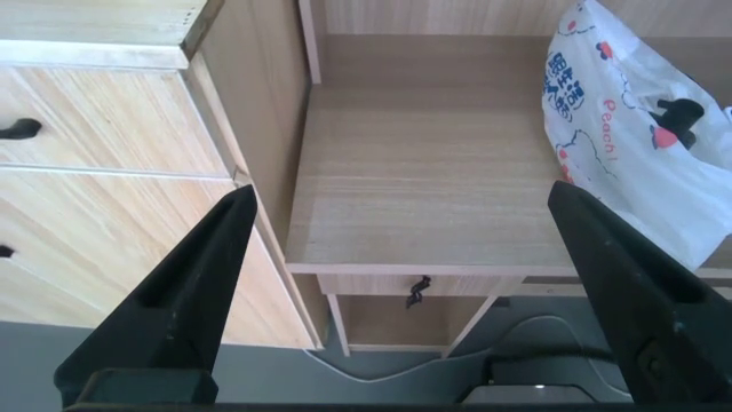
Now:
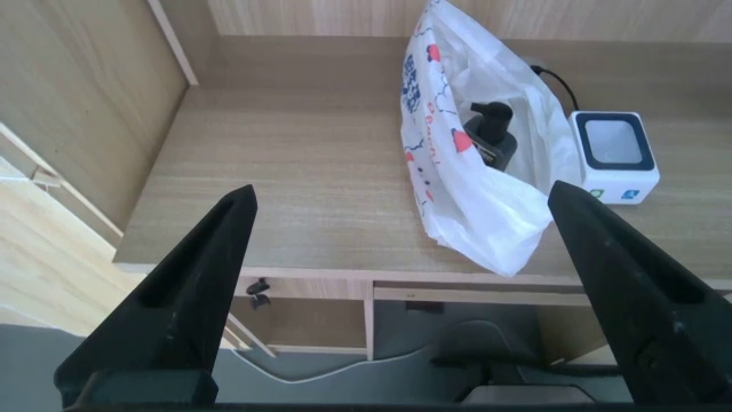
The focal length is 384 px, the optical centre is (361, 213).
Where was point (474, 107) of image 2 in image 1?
[660, 103]
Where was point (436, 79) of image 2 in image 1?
[617, 76]
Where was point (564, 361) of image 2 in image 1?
hidden
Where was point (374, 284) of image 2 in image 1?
[525, 280]
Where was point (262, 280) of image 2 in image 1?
[427, 279]
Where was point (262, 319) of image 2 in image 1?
[347, 319]
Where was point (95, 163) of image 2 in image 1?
[265, 162]
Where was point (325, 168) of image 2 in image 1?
[473, 166]
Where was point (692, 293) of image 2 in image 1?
on the gripper
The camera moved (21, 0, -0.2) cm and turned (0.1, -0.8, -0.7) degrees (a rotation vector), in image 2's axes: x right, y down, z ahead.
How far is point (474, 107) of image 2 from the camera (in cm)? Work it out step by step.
Match in image 1: (660, 103)
Lens distortion: small
With the camera's turn undone = (660, 103) rotated by (-0.1, 0.8, 0.7) degrees = (670, 106)
Shift in x = 670 - 474 = 196 px
Pixels from centre = 670 - 361 = 309 px
Depth = (focal length * move right - pixels from centre * move ahead) / shift = (384 * 21 - 309 * (-0.2)) / 196 = (8064 - (-61.8)) / 196 = 8125.8 / 196 = 41.5 cm
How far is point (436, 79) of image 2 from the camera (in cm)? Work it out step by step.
Match in image 1: (617, 76)
Lens distortion: small
With the camera's turn undone = (617, 76) rotated by (-0.1, 0.8, 0.7) degrees = (626, 79)
Shift in x = 626 - 436 = 190 px
Pixels from centre = 626 - 361 = 265 px
Depth = (focal length * move right - pixels from centre * move ahead) / shift = (384 * 21 - 265 * (-0.2)) / 190 = (8064 - (-53)) / 190 = 8117 / 190 = 42.7 cm
